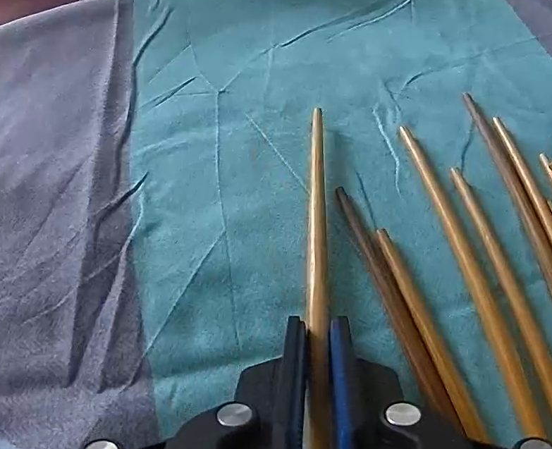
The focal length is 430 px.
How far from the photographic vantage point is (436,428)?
72 mm

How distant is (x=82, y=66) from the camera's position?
0.202m

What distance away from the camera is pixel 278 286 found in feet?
0.454

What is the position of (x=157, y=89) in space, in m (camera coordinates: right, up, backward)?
(-0.057, 0.064, -0.194)

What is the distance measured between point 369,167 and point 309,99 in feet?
0.152

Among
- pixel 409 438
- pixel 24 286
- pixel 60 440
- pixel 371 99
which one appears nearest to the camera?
pixel 409 438

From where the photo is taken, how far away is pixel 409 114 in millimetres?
189

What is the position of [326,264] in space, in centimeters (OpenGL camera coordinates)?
(1.6, -1.3, -14.0)

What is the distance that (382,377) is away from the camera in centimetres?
9.6

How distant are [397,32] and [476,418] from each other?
208mm

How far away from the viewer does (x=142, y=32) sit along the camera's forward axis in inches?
8.49

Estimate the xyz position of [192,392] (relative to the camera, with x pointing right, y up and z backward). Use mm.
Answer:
(-25, -48, -118)

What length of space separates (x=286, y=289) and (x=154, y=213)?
0.183 ft

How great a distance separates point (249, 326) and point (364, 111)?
112mm

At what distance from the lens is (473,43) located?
227mm

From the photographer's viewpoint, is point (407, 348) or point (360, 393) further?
point (407, 348)

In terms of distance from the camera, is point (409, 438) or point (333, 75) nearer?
point (409, 438)

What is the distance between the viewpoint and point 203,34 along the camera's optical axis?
21.8cm

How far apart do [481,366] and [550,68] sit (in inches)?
7.94

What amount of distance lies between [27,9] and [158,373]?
1.378 meters

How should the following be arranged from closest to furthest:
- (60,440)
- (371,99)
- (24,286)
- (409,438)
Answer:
1. (409,438)
2. (60,440)
3. (24,286)
4. (371,99)

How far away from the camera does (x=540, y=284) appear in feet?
0.454
